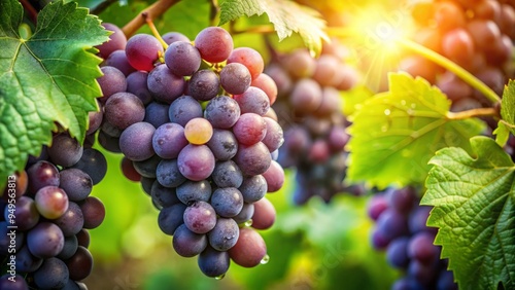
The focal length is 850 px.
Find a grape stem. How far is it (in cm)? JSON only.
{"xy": [451, 68], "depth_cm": 53.3}
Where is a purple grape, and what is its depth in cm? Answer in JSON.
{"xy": [137, 141], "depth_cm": 40.8}
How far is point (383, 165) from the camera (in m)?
0.562
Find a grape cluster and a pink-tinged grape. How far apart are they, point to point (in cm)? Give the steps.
Grape cluster: pixel (197, 139), depth ≈ 39.9 cm
Pink-tinged grape: pixel (124, 110), depth ≈ 41.1 cm
Difference across the image ≈ 3.9 cm
Depth difference = 41.1 - 39.9 = 1.2 cm
Straight-line distance = √(difference across the image² + depth difference²) = √(3.9² + 1.2²) = 4.1 cm
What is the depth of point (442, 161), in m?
0.450
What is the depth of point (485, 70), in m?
0.609
